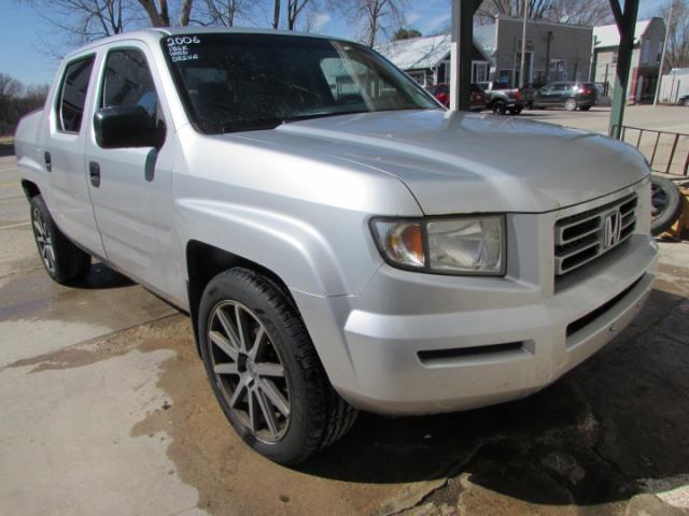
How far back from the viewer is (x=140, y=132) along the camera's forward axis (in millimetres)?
2502

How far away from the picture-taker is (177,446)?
99.8 inches

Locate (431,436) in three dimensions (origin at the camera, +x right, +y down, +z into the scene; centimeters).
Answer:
(40, 82, 254)

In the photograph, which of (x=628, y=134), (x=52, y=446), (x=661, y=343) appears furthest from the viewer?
(x=628, y=134)

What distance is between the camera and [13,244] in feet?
21.1

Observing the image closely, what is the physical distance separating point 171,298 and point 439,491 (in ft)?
5.36

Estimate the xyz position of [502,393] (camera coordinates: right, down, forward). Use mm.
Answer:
(527, 455, 1860)

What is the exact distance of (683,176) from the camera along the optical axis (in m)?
7.21

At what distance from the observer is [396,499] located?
2.17 m

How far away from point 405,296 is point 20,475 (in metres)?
1.89

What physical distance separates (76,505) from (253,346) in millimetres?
926

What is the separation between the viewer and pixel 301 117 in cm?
279

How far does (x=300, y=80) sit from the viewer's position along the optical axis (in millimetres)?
3020

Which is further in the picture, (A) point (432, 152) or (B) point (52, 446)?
(B) point (52, 446)

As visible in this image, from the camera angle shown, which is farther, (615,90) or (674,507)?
(615,90)

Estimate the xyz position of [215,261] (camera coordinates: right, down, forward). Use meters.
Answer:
(-0.58, 0.02, 2.52)

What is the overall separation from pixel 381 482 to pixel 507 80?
4328 centimetres

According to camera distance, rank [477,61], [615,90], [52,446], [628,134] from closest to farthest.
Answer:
[52,446]
[615,90]
[628,134]
[477,61]

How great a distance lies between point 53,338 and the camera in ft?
12.4

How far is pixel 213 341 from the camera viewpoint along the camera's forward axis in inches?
98.9

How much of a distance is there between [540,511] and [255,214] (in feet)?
5.00

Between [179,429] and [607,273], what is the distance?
203cm
